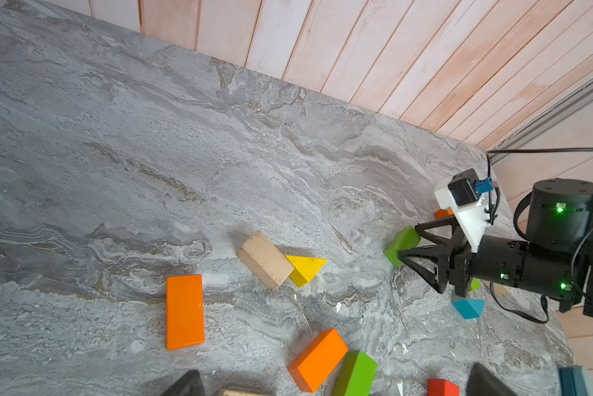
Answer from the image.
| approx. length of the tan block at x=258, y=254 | 6 centimetres. |
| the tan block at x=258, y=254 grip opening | 4 centimetres. |
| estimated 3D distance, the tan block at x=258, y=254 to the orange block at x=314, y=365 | 12 centimetres. |
